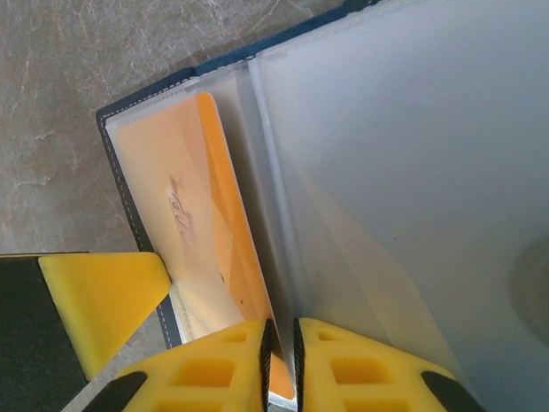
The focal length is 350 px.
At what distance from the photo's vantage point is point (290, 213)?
83 millimetres

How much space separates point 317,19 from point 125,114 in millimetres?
69

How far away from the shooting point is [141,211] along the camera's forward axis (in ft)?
0.395

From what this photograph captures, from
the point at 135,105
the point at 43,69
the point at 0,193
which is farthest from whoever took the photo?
the point at 0,193

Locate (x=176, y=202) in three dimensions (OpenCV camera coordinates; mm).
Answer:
(-29, -1, 104)

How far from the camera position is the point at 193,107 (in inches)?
3.39

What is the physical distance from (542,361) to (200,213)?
8.2cm

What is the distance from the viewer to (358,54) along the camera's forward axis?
6.3 cm

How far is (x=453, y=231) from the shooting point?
0.063 meters

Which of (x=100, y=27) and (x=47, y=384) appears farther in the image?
(x=100, y=27)

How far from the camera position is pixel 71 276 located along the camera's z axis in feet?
0.309

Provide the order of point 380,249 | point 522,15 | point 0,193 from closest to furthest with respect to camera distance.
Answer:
point 522,15 < point 380,249 < point 0,193

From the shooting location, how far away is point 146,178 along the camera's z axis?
111 millimetres

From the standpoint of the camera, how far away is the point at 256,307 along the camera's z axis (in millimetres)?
93

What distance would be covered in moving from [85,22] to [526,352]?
16.2cm

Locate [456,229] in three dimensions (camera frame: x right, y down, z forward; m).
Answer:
(0.033, 0.004, 0.062)

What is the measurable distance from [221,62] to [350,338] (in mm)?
74

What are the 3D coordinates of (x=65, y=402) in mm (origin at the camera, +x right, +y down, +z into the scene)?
(-53, 50, 89)

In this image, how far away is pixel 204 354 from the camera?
0.070 metres

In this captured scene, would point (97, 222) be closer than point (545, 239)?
No

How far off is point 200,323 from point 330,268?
0.189 ft

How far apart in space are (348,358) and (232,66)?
0.226 ft

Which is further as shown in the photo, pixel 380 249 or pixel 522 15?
pixel 380 249
